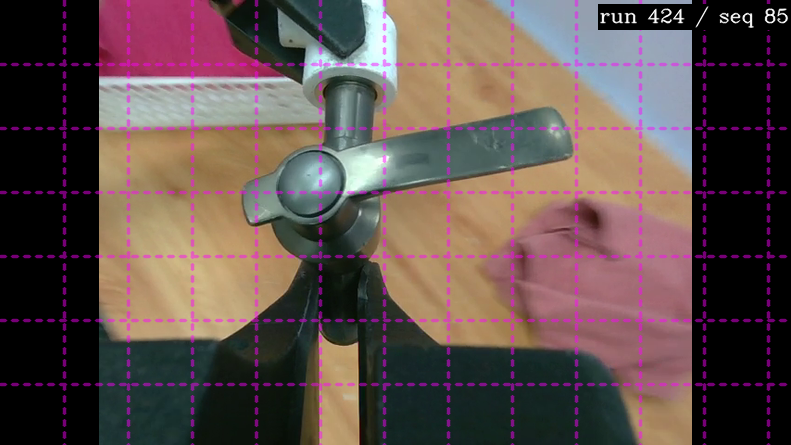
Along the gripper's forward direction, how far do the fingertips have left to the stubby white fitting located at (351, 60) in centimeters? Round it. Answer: roughly 5 centimeters
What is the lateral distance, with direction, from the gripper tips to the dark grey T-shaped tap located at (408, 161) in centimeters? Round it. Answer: right 2 centimeters
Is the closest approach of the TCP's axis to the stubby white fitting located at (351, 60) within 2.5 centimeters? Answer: no
